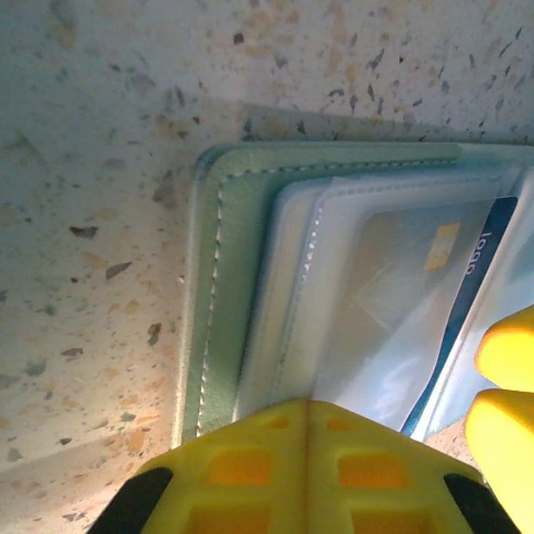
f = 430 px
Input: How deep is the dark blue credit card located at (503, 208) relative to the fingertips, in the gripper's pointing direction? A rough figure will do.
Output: 0.04 metres
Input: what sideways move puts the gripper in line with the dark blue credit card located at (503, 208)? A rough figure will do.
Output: right: 0.05 metres
